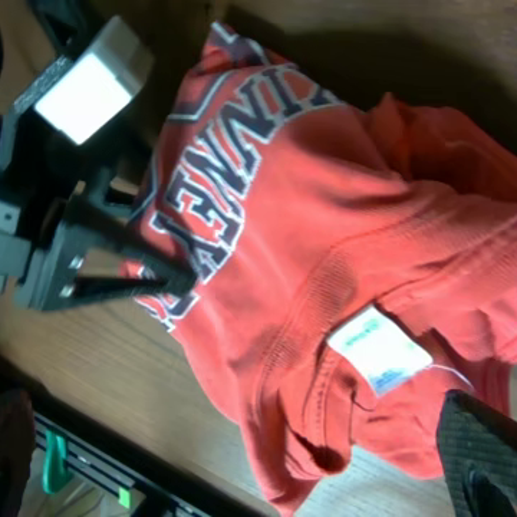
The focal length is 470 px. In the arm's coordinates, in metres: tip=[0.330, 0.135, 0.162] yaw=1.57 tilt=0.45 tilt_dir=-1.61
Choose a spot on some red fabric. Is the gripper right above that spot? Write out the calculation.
Red fabric: pixel (399, 217)
Spot straight below the gripper: (357, 243)
Gap right in the image ≈ 0.015 m
Gap up in the image ≈ 0.013 m
Image right, in the arm's axes = (cos(yaw), sin(yaw)) = (cos(1.57), sin(1.57)) = (0.001, 1.000)
Image up, in the arm's axes = (-sin(yaw), cos(yaw)) = (-1.000, 0.001)
Move = gap right × image right + gap up × image up = 0.015 × (0.001, 1.000) + 0.013 × (-1.000, 0.001) = (-0.013, 0.015) m
Goal = tip + move = (0.330, 0.135) + (-0.013, 0.015) = (0.317, 0.150) m
Length of the move = √((-0.013)² + 0.015²) = 0.01985 m
Lined up (within 0.02 m)? 0.01985 < 0.02, so yes
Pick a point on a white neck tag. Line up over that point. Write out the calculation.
White neck tag: pixel (371, 342)
Spot straight below the gripper: (357, 243)
Gap right in the image ≈ 0.011 m
Gap up in the image ≈ -0.043 m
Image right, in the arm's axes = (cos(yaw), sin(yaw)) = (cos(1.57), sin(1.57)) = (0.001, 1.000)
Image up, in the arm's axes = (-sin(yaw), cos(yaw)) = (-1.000, 0.001)
Move = gap right × image right + gap up × image up = 0.011 × (0.001, 1.000) + (-0.043) × (-1.000, 0.001) = (0.043, 0.011) m
Goal = tip + move = (0.330, 0.135) + (0.043, 0.011) = (0.373, 0.146) m
Length of the move = √(0.043² + 0.011²) = 0.044 m
Already lined up (within 0.02 m)? 0.044 ≥ 0.02, so no
